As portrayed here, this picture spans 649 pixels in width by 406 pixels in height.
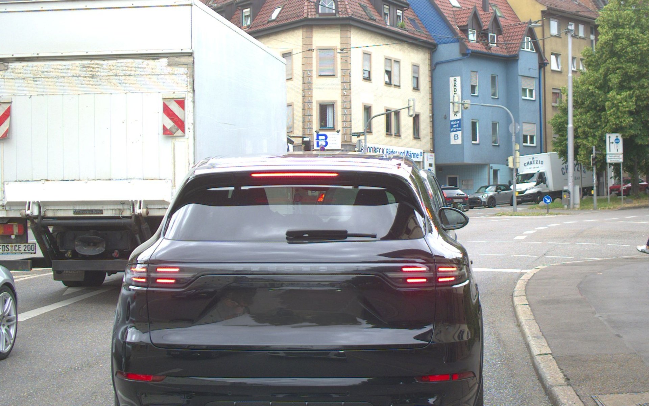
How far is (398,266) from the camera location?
557 centimetres

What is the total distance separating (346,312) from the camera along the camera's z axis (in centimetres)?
557

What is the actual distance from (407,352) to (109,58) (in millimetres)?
8567

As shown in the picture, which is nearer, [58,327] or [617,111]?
[58,327]

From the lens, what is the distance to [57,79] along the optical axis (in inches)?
528

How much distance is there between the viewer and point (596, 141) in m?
64.0

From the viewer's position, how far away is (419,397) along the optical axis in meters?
5.61

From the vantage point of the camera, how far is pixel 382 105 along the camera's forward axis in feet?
235

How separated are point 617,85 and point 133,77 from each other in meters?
55.2

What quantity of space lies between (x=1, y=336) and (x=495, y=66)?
7243 cm

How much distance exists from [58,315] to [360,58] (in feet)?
190

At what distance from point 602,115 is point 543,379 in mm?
58205

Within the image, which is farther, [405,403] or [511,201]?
[511,201]

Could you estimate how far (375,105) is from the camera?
70942 mm

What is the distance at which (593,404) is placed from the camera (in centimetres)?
741

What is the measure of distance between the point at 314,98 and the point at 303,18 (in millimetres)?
4971

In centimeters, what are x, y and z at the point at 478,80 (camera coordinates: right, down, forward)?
(1053, -794, 7821)

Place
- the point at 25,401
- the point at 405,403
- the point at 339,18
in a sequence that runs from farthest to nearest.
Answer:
the point at 339,18, the point at 25,401, the point at 405,403

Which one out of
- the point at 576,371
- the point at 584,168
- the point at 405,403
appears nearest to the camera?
the point at 405,403

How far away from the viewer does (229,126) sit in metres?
14.2

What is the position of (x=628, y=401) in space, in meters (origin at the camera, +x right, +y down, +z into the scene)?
(1.94, 1.28, 7.35)

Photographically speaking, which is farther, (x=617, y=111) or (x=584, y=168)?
(x=584, y=168)

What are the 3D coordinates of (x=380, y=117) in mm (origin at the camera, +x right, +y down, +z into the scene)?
(3555, -5006, 71503)
